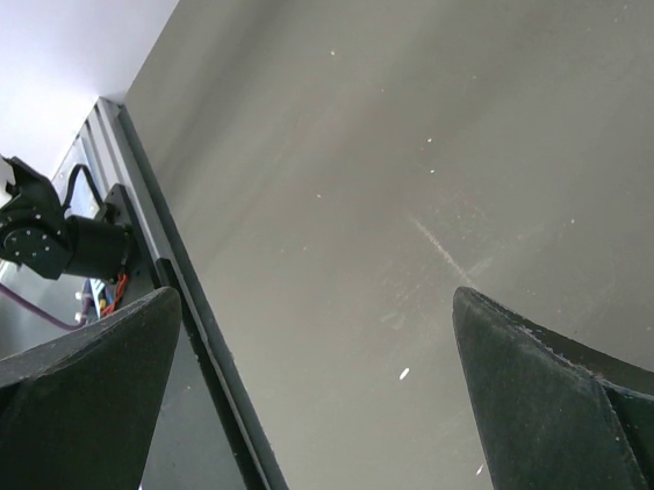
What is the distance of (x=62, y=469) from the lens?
8.2 cm

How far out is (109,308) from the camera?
47.9 cm

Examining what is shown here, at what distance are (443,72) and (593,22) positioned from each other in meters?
0.086

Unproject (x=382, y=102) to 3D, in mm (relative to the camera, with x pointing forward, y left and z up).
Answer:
(318, -39, 100)

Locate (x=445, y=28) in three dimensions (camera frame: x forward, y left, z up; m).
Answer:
(0.295, -0.078, 0.143)

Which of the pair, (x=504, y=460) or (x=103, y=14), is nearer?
(x=504, y=460)

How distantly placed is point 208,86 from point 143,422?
426mm

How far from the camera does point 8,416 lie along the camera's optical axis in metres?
0.068

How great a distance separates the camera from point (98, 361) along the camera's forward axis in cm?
9.4

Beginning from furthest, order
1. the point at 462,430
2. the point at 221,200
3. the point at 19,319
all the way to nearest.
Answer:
1. the point at 19,319
2. the point at 221,200
3. the point at 462,430

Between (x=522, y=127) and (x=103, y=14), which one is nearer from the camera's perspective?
(x=522, y=127)

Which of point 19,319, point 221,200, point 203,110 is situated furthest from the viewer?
point 19,319

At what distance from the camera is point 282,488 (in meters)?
0.311

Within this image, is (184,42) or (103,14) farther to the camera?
(103,14)

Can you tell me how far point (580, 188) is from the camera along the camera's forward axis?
8.80 inches

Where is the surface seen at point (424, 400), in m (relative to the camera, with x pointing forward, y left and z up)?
(0.255, -0.054, -0.087)

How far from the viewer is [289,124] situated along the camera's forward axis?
37.9cm

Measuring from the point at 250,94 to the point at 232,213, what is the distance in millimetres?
116

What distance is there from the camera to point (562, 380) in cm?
8.3

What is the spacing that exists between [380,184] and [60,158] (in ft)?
2.069

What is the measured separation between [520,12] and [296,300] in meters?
0.234

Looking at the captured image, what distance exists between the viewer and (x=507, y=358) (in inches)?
4.23

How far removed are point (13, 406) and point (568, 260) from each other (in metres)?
0.225
